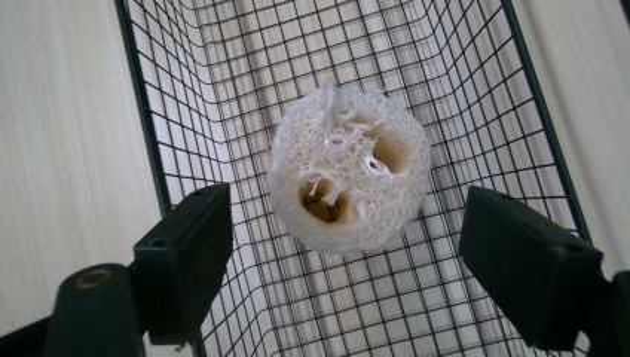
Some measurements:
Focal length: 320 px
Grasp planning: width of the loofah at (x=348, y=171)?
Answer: 5.7 cm, roughly.
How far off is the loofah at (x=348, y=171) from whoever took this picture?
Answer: I'd say 11.8 cm.
